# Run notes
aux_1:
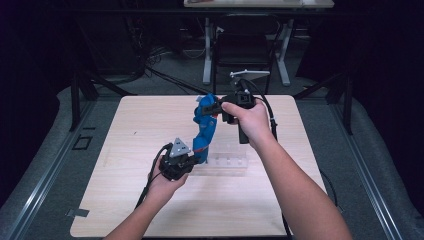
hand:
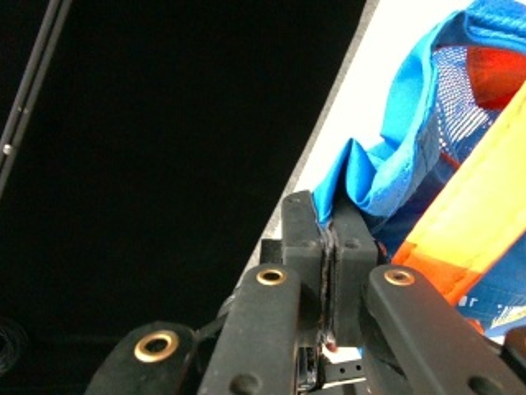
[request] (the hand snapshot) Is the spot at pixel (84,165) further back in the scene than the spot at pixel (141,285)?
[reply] Nope
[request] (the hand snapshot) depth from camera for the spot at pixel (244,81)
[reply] Around 116.3 centimetres
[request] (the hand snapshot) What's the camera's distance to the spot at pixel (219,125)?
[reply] Around 119.1 centimetres
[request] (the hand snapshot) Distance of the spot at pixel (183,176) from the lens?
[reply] Around 121.1 centimetres
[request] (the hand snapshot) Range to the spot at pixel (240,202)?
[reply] Around 134.8 centimetres
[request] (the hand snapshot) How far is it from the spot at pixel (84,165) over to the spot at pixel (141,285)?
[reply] Around 48.8 centimetres
